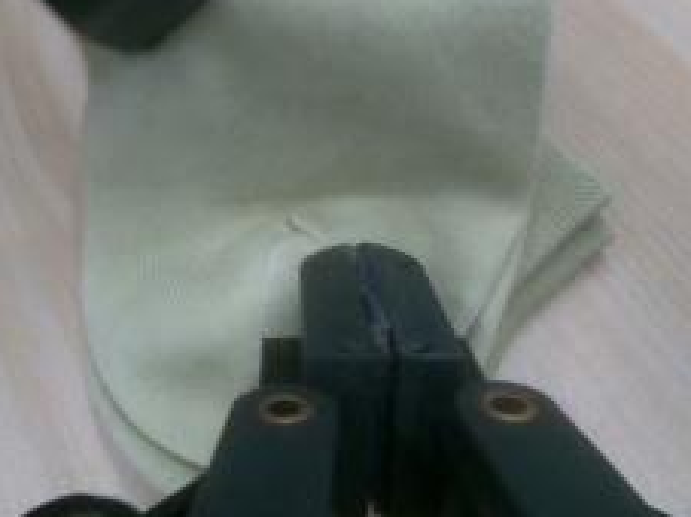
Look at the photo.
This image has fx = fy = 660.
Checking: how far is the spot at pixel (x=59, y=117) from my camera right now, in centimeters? 15.6 centimeters
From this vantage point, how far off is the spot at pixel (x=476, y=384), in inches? 2.8 inches
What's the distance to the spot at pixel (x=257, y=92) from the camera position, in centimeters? 10.5 centimeters
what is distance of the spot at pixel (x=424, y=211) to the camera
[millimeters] 99 millimeters
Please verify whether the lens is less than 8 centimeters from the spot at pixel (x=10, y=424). no
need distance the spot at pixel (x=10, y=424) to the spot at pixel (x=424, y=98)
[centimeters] 9.6 centimeters
